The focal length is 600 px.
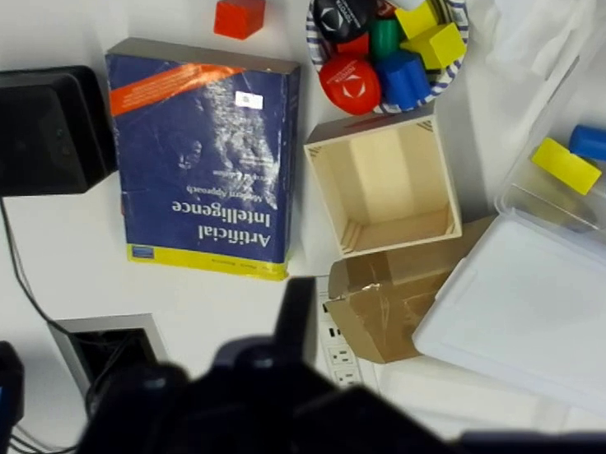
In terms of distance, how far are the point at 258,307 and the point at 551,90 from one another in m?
0.421

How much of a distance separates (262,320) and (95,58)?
35.3cm

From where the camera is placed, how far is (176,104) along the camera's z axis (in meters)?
0.608

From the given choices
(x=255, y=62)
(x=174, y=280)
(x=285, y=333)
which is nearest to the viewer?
(x=285, y=333)

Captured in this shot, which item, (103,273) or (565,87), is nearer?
(565,87)

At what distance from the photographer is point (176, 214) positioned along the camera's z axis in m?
0.668

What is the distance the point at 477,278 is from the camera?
0.581m

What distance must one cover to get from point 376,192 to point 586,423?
0.413m

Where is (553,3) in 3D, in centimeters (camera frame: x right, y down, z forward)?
(21.7, -19.4, 50.6)

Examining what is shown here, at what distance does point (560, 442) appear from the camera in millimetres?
90

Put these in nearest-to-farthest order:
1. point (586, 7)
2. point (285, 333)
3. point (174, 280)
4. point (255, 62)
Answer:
1. point (285, 333)
2. point (586, 7)
3. point (255, 62)
4. point (174, 280)

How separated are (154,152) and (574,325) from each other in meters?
0.463

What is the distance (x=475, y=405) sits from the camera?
2.493 ft

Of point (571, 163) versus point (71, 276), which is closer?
point (571, 163)

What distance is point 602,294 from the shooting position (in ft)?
1.855

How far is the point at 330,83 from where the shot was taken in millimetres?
537

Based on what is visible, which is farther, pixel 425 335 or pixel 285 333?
pixel 425 335

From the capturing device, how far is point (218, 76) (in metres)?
0.588

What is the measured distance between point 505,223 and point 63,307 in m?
0.575

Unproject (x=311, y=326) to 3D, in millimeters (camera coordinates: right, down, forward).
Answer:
(2, 23, 138)

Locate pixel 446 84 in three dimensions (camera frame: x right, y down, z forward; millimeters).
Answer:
(134, -134, 555)

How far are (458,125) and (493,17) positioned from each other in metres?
0.118

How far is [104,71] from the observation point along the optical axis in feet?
2.146
